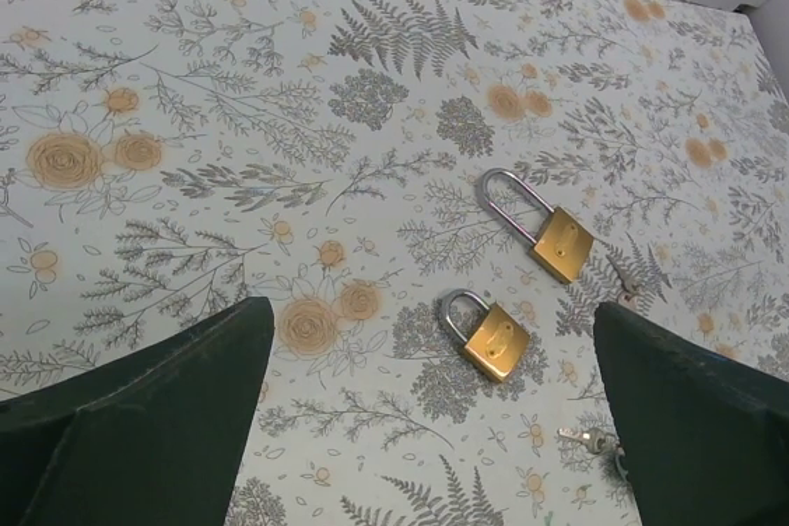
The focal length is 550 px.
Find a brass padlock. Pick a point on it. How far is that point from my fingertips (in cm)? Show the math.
Where the fingertips would meet: at (431, 312), depth ≈ 14.9 cm
Brass padlock: at (561, 248), depth ≈ 46.7 cm
Forward = object depth − fingertip depth = 46.7 − 14.9 = 31.8 cm
Right of the fingertips ≈ 10.7 cm
Down from the fingertips ≈ -1.6 cm
Distance = √(forward² + right² + down²) = √(31.8² + 10.7² + (-1.6)²) = 33.6 cm
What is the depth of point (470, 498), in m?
0.372
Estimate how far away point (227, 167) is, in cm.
38.1
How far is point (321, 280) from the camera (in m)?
0.382
